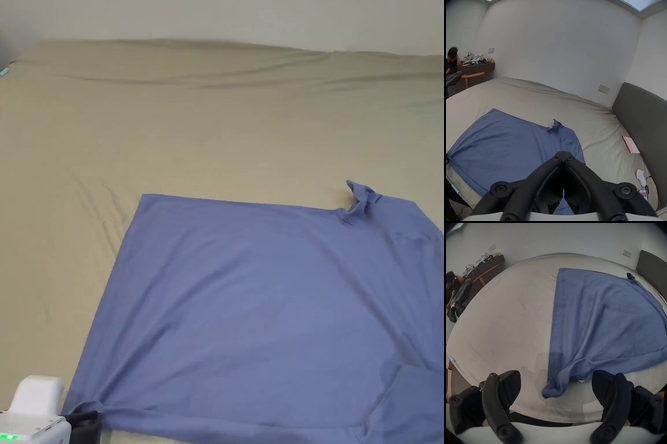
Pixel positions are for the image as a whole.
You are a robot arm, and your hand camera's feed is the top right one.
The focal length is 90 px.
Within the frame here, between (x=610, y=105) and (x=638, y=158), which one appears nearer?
(x=638, y=158)

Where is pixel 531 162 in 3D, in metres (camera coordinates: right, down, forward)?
(-0.115, 0.232, 0.354)

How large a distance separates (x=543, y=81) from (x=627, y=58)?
1377mm

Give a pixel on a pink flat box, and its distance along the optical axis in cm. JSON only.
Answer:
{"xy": [629, 144], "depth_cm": 59.1}

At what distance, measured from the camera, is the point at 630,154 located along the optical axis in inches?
19.41

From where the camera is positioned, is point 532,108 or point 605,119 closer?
point 532,108

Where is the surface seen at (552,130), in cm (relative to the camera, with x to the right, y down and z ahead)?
(-2.7, 12.2, 56.2)

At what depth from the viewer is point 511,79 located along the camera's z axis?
1.330 m

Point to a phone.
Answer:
(643, 194)

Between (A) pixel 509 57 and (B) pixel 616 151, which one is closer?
(B) pixel 616 151

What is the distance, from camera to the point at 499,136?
0.423 meters

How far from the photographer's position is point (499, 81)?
3.776 feet

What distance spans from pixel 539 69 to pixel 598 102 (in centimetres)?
107.8

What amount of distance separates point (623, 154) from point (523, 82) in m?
1.495

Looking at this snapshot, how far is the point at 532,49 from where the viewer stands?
1.173 m

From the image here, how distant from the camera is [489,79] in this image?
4.985 feet

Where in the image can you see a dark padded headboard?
(660, 140)

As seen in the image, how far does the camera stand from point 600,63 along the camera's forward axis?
1.090m

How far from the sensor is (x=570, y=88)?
134.5 centimetres

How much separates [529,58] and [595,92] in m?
1.162
